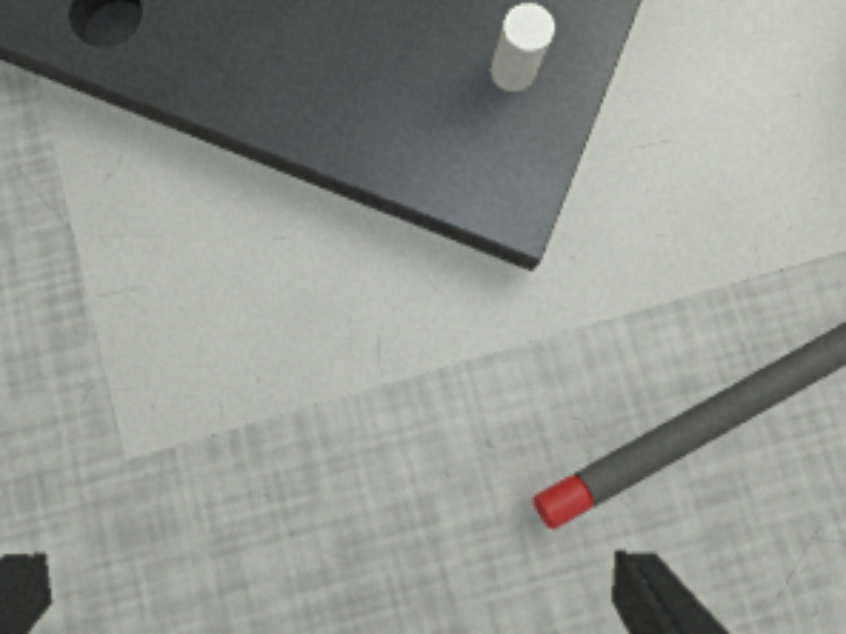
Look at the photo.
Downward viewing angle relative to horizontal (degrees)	81 deg
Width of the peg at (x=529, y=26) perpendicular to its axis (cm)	1.2 centimetres
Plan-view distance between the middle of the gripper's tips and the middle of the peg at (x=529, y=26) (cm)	12.5 centimetres
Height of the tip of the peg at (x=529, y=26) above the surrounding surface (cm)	2.0 centimetres
